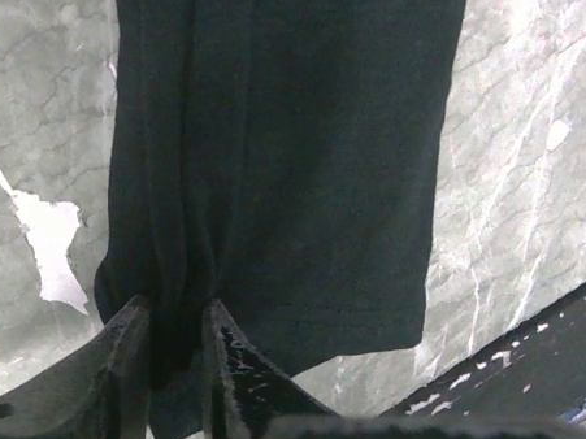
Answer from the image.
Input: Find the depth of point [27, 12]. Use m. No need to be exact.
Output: 0.12m.
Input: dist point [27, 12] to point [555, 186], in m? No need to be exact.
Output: 0.19m.
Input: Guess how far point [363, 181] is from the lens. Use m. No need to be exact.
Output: 0.18m.
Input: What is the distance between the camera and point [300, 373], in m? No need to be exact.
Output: 0.20m.
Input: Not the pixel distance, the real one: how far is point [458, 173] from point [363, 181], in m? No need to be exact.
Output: 0.04m.
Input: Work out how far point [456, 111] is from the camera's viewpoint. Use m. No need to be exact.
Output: 0.19m.
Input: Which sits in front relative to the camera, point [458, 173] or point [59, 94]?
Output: Point [59, 94].
